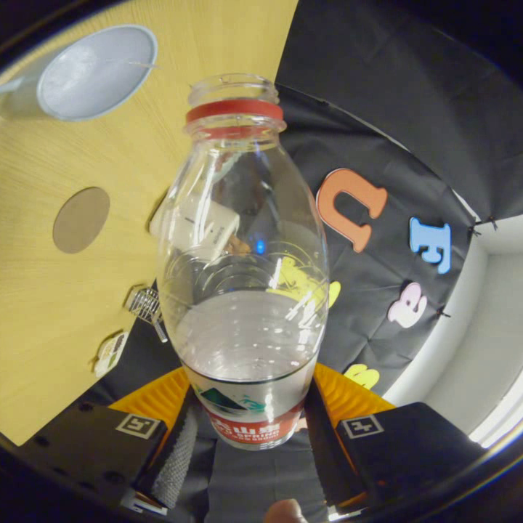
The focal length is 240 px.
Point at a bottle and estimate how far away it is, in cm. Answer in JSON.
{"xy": [243, 278], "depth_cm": 7.5}
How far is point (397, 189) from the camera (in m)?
0.945
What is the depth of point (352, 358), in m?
1.004
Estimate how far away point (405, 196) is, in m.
0.962
